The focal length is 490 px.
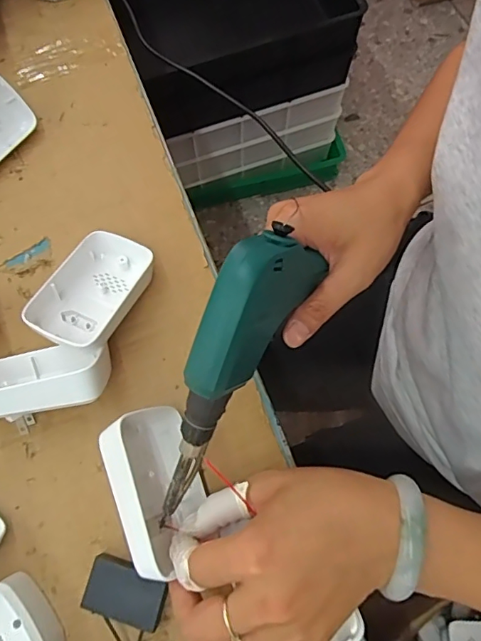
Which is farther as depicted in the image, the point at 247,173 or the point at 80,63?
the point at 247,173

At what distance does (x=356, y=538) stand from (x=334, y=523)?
0.014 m

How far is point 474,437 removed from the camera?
30.3 centimetres

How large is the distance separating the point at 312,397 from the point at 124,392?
0.279 metres

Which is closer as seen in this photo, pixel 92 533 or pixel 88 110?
pixel 92 533

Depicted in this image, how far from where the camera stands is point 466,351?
290 millimetres

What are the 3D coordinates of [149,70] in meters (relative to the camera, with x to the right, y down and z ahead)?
(-0.157, -0.432, 0.819)

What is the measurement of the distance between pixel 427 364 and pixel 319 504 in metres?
0.159

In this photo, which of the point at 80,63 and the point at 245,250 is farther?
the point at 80,63

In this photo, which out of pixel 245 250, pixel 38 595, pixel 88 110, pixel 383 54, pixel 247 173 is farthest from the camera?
pixel 383 54

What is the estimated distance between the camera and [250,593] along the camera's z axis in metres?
0.249

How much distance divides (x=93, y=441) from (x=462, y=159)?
29.6 cm

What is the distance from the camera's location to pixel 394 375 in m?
0.455

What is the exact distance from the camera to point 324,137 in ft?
3.809

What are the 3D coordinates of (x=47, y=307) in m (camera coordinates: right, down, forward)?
(-0.141, -0.010, 0.355)

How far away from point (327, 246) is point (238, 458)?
0.156 m

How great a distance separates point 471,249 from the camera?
0.882 ft

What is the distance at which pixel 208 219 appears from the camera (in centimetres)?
123.6

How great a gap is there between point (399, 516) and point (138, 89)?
0.403 m

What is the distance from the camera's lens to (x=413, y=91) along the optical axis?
1341 mm

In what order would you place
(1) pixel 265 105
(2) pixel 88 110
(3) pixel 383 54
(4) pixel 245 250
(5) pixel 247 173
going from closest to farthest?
(4) pixel 245 250, (2) pixel 88 110, (1) pixel 265 105, (5) pixel 247 173, (3) pixel 383 54

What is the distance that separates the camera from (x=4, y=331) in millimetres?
380

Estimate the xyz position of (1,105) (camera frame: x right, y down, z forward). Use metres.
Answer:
(-0.211, -0.190, 0.414)
